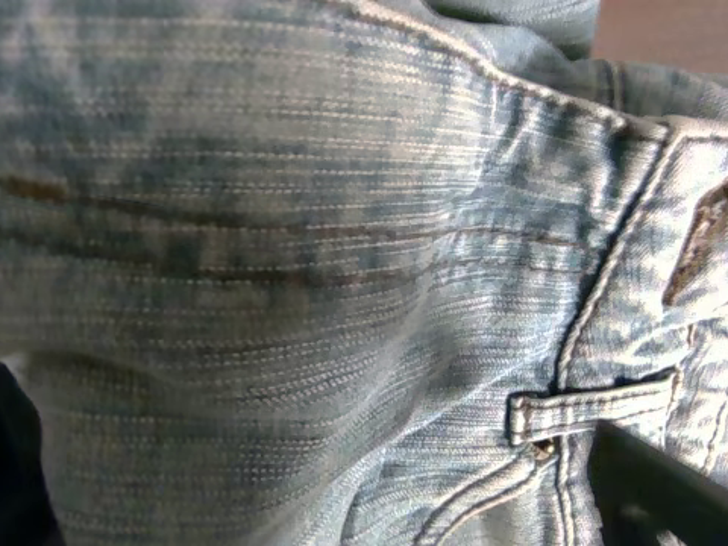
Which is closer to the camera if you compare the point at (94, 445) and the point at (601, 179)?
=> The point at (94, 445)
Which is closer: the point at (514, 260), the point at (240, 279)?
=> The point at (240, 279)
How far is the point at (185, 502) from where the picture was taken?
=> 6.3 cm
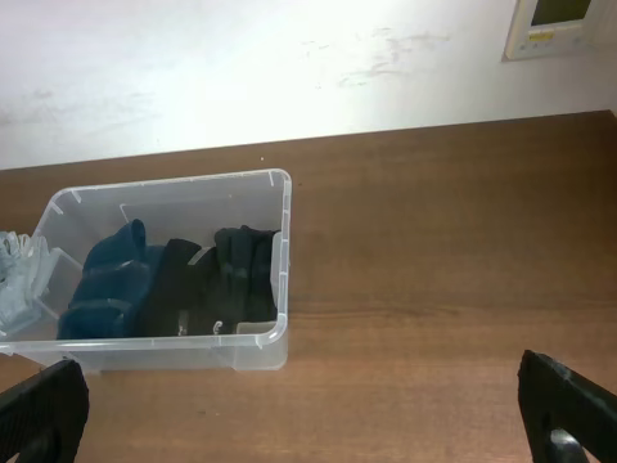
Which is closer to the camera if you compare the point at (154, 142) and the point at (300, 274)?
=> The point at (300, 274)
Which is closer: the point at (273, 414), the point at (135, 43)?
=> The point at (273, 414)
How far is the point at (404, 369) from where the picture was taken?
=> 56.1 cm
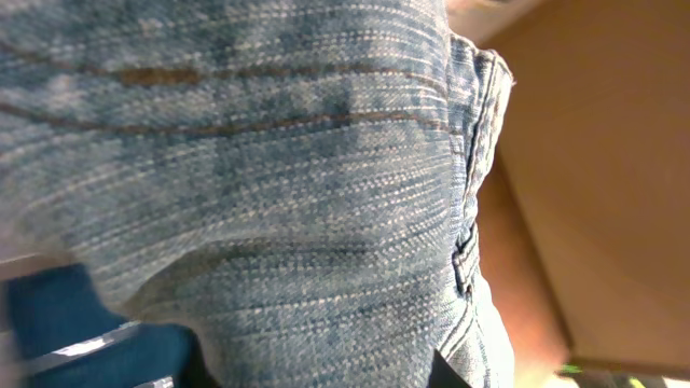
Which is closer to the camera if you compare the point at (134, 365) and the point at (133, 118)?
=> The point at (133, 118)
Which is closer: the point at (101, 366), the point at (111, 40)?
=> The point at (111, 40)
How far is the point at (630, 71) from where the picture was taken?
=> 68.7 cm
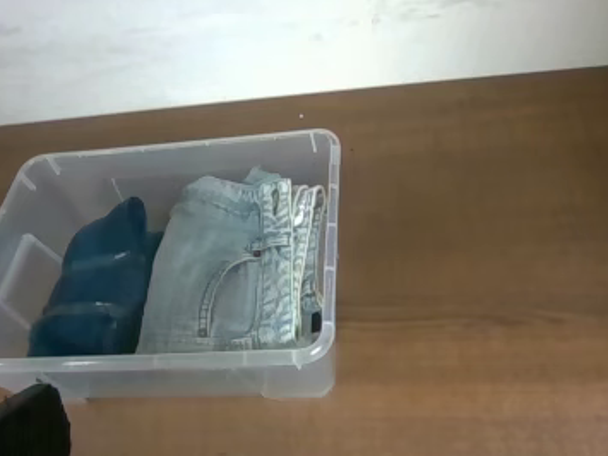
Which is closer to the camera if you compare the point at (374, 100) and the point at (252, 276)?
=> The point at (252, 276)
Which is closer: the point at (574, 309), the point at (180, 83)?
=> The point at (574, 309)
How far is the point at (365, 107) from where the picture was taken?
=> 84.7 cm
